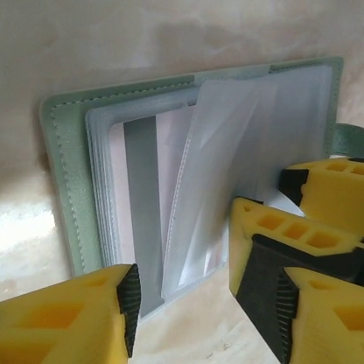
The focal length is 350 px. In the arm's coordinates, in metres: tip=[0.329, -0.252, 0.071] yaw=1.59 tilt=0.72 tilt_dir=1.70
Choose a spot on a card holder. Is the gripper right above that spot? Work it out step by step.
Card holder: pixel (63, 163)
Going straight down, the gripper lands at: (119, 209)
Gap right in the picture ~ -0.018 m
Gap up in the picture ~ 0.023 m
Picture right, in the arm's axes = (cos(yaw), sin(yaw)) = (cos(1.59), sin(1.59)) = (-0.019, 1.000)
Picture up, in the arm's axes = (-sin(yaw), cos(yaw)) = (-1.000, -0.019)
Move = gap right * picture right + gap up * picture up = -0.018 * (-0.019, 1.000) + 0.023 * (-1.000, -0.019) = (-0.023, -0.018) m
New position = tip + move = (0.329, -0.252) + (-0.023, -0.018) = (0.306, -0.270) m
Length of the move = sqrt((-0.023)**2 + (-0.018)**2) = 0.029 m
Lined up (within 0.02 m)? 0.029 >= 0.02, so no
